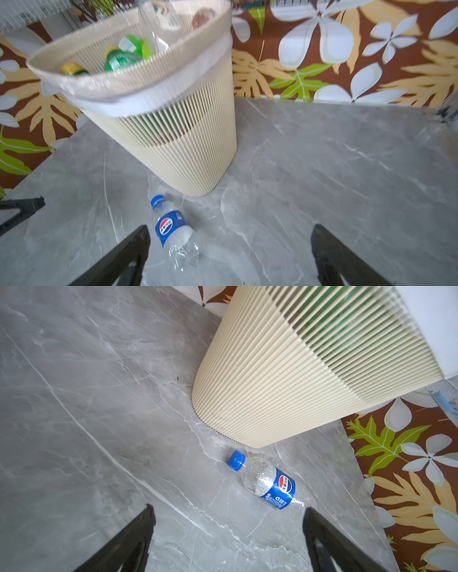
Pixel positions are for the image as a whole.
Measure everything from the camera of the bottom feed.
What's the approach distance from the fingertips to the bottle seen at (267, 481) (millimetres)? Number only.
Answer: 131
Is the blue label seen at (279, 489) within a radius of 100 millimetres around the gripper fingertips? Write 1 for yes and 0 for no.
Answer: 0
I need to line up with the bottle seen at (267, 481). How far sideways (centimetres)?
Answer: right: 6.5
